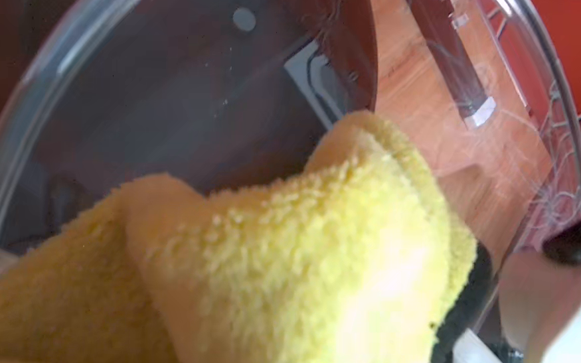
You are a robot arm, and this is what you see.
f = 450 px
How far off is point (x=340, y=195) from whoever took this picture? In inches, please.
About 3.2 inches.
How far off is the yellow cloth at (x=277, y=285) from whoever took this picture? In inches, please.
About 2.9 inches.
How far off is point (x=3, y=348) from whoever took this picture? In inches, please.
About 3.4 inches.
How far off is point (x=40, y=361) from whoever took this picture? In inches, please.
About 3.4 inches.
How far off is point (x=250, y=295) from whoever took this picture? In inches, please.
About 2.9 inches.
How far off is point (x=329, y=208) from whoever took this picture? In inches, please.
About 3.1 inches.
